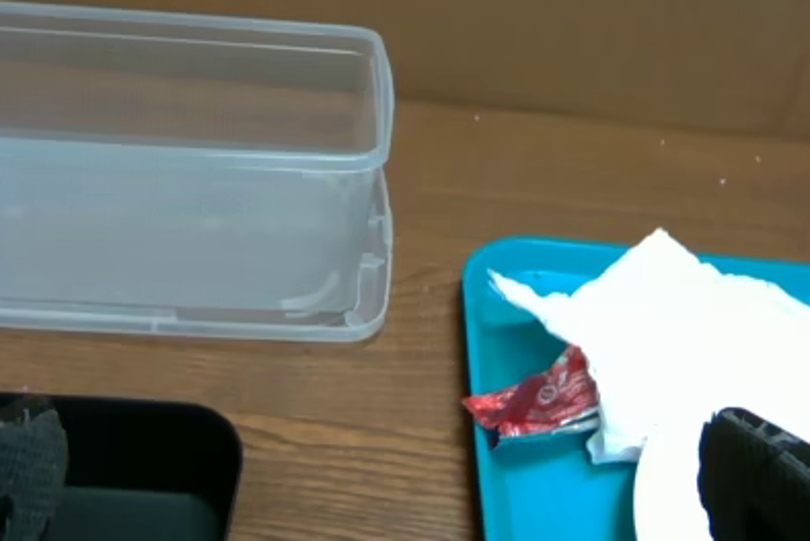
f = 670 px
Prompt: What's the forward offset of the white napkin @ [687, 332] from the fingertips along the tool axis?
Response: I'd say 20.2 centimetres.

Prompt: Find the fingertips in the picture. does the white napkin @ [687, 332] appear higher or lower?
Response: The white napkin @ [687, 332] is higher in the picture.

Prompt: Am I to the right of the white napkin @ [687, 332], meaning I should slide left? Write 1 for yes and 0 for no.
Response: 0

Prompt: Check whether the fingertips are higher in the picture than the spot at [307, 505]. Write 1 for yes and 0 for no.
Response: 1.

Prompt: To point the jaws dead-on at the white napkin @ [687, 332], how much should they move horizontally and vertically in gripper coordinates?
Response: Move 15.2 centimetres right and 13.7 centimetres down.

